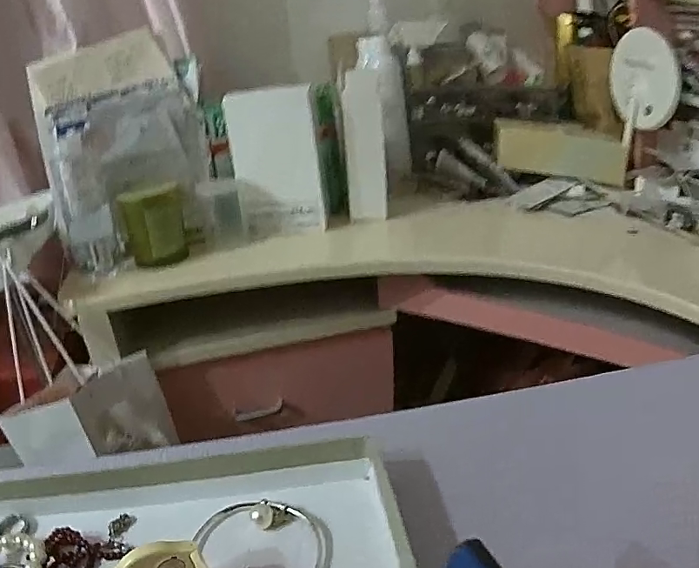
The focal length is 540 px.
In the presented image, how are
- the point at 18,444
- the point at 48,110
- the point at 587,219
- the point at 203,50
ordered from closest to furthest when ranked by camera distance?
the point at 18,444 < the point at 48,110 < the point at 587,219 < the point at 203,50

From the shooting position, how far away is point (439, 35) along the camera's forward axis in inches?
33.59

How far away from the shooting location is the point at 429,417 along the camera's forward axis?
336 mm

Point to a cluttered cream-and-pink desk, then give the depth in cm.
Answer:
(400,249), 63.8 cm

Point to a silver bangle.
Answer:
(296,536)

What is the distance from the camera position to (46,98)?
63.2 cm

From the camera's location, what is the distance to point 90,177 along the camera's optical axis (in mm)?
574

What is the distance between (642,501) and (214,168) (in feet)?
2.001

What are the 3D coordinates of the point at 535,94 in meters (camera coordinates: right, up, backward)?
(0.355, 0.358, -0.914)

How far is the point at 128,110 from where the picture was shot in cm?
61.4

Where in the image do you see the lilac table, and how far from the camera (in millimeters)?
(661, 492), 261 millimeters

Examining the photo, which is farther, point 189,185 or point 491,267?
point 189,185

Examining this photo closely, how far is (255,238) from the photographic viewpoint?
697 millimetres

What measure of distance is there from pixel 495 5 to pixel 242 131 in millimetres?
631

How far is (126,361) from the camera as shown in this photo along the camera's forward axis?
576 mm

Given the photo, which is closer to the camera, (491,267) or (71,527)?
(71,527)

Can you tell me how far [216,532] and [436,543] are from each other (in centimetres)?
11.6

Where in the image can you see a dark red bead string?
(78,557)

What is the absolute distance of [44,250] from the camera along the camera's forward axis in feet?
1.920

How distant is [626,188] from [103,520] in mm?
873

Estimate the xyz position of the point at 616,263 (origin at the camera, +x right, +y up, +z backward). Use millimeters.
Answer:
(319, 39, -584)
